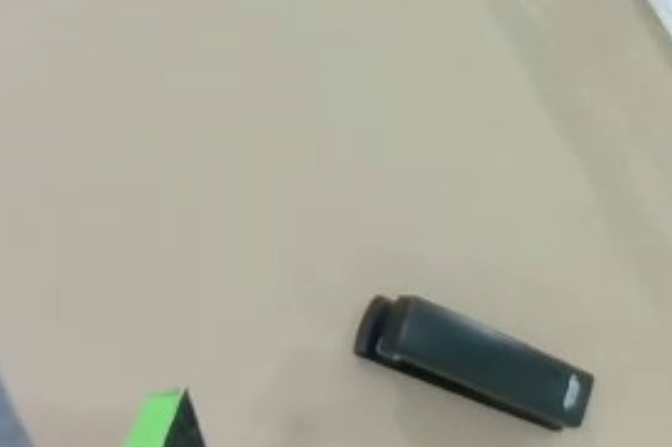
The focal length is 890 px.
- How wide is the stapler, for grasping purposes? Give it in m. No need to be exact.
- My estimate is 0.04 m.
- What's the range from the camera to the stapler? Give it in m. No need to be exact.
- I'd estimate 0.41 m.
- What is the longest dimension of the stapler? Give it in m. No need to be exact.
- Around 0.12 m long.
